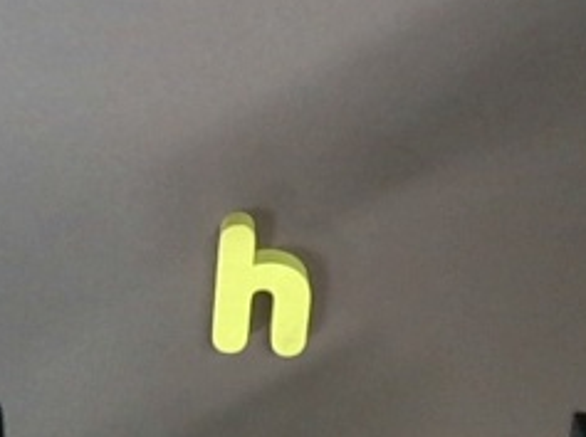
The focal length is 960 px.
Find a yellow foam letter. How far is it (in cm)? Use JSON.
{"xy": [246, 270], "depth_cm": 23.2}
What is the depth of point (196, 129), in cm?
23.0
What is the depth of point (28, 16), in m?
0.221
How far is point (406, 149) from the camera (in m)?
0.236
